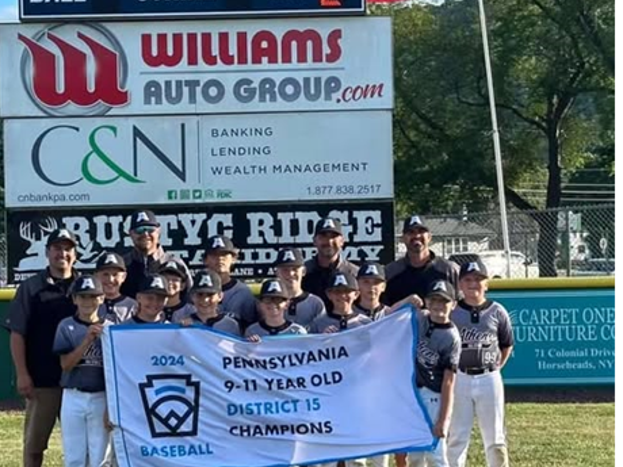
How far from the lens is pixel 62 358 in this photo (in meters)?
7.95

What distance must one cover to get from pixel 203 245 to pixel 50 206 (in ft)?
5.43

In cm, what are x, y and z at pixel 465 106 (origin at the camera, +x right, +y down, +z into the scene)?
(457, -378, 3374)

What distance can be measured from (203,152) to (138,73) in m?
1.07

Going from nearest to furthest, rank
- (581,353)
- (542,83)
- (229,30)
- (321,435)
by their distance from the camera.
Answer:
1. (321,435)
2. (229,30)
3. (581,353)
4. (542,83)

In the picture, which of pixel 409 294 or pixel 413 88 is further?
pixel 413 88

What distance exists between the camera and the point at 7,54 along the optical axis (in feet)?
38.1

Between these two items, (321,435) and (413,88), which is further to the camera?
(413,88)

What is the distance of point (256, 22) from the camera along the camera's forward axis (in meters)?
11.5

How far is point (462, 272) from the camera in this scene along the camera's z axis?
8.52 m

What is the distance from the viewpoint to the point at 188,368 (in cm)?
795

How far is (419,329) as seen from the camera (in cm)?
817

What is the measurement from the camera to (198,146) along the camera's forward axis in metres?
11.9

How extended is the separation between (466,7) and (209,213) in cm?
2483

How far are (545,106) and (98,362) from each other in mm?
29221

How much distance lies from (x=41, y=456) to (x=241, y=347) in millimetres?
1871

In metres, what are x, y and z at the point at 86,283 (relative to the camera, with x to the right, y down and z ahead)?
(-1.58, 0.35, 7.91)

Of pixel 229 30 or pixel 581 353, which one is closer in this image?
pixel 229 30

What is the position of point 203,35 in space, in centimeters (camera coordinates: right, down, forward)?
(-111, -205, 1167)

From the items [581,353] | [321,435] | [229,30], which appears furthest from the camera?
[581,353]

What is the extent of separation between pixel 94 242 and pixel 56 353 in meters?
3.76

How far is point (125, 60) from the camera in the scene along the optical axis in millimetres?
11708

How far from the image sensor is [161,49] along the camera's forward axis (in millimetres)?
11748
